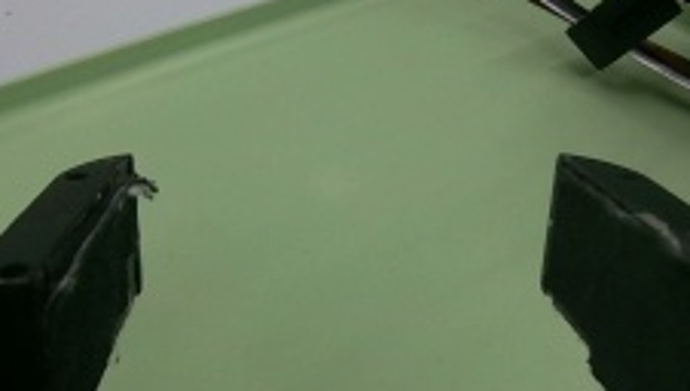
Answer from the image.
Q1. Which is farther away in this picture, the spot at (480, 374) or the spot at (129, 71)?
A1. spot at (129, 71)

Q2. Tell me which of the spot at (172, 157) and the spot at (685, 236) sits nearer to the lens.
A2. spot at (685, 236)

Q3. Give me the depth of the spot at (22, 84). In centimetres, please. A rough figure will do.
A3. 24

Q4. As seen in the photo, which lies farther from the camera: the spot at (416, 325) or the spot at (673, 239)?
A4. spot at (416, 325)

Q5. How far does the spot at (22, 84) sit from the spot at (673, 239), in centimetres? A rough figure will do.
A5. 23

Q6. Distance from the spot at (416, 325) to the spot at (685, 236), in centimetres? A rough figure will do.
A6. 13

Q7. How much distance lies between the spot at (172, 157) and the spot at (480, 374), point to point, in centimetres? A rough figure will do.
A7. 13

